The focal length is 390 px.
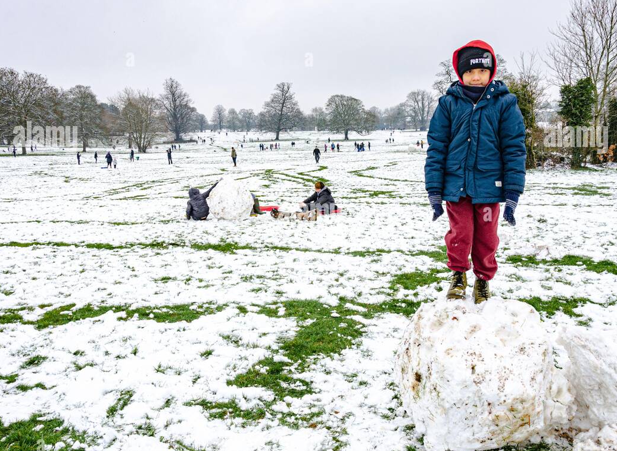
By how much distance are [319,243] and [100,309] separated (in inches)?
228

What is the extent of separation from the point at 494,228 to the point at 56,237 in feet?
41.9

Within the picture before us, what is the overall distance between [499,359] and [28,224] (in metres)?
16.4

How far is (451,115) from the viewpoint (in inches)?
161

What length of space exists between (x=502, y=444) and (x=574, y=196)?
18.6 meters

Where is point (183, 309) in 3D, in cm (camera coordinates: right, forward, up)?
(-211, 651, -142)

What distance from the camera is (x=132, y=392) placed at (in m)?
4.17

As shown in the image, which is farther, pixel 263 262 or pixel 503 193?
pixel 263 262

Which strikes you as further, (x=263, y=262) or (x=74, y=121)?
(x=74, y=121)

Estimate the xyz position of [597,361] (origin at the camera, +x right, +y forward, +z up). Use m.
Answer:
(2.41, 3.18, -1.14)

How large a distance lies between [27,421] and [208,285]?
4.07 meters

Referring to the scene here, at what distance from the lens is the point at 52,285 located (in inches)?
307

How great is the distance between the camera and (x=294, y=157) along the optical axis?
172 feet

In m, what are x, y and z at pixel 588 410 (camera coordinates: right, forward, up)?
(2.34, 3.17, -1.56)

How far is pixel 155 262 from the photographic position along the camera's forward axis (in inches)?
364

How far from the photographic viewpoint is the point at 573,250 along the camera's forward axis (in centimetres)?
916

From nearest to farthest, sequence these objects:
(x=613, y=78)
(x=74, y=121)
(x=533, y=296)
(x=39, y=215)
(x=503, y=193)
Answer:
1. (x=503, y=193)
2. (x=533, y=296)
3. (x=39, y=215)
4. (x=613, y=78)
5. (x=74, y=121)

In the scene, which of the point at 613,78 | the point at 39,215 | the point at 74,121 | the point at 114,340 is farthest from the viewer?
the point at 74,121

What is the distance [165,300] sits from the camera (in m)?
6.91

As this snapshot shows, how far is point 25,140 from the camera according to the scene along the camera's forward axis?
6694 centimetres

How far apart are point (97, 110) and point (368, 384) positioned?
91.5 m

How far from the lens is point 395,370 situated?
3828mm

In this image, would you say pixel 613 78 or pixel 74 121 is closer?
pixel 613 78
